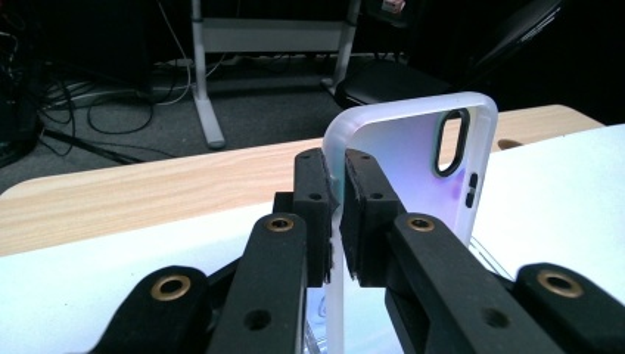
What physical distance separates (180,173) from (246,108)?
1381 mm

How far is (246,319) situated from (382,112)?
0.277 feet

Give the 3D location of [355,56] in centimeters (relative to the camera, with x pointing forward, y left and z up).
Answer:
(223.1, -30.6, 83.9)

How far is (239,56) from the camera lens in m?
2.038

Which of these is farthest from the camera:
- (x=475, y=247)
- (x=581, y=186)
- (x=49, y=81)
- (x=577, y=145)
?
(x=49, y=81)

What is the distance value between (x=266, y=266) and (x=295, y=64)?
2.193 meters

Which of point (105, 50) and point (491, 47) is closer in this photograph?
point (491, 47)

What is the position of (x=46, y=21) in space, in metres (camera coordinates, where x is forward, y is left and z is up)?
(1.260, 1.053, 0.617)

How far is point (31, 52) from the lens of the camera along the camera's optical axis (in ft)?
4.416

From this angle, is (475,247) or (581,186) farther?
(581,186)

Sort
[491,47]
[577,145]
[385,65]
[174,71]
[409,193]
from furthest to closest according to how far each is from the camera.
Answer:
[174,71] → [385,65] → [491,47] → [577,145] → [409,193]

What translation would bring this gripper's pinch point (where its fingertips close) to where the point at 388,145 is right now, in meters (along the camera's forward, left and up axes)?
(0.031, -0.024, 0.016)

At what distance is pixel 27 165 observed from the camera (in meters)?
1.108

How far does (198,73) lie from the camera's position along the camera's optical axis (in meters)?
1.460

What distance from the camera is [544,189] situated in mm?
334

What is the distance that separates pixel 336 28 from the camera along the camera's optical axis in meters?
1.627

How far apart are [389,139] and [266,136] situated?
1357mm

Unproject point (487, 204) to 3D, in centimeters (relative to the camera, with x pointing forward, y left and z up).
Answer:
(30.2, -16.6, -2.6)

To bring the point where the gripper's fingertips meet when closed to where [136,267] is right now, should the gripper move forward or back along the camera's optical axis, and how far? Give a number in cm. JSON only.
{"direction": "forward", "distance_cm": 9.0}

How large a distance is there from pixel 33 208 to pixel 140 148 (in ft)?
3.733

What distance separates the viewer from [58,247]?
0.205 meters

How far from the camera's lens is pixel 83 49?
1303mm

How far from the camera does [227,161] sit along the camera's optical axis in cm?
31.7

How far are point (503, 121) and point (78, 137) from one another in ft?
4.743

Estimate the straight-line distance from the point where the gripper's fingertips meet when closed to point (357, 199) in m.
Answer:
0.027

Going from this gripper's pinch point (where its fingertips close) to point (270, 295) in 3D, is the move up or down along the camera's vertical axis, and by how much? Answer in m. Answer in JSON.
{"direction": "down", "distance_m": 0.018}

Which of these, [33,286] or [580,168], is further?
[580,168]
